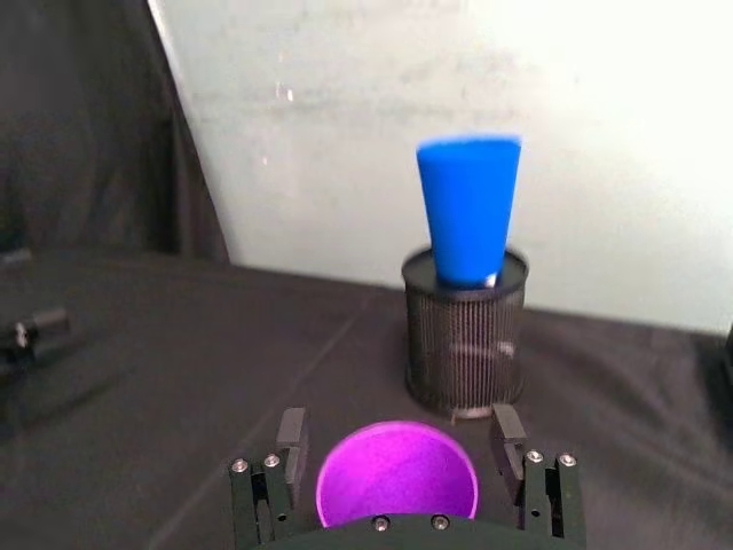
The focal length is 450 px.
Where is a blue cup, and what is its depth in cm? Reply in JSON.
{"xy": [466, 171], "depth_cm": 25.0}
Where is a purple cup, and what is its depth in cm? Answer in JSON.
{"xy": [397, 466], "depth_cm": 20.9}
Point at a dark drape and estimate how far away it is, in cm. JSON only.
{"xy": [100, 169], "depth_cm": 75.5}
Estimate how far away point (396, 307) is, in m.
0.458
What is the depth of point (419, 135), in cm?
69.0
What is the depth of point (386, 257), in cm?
82.4
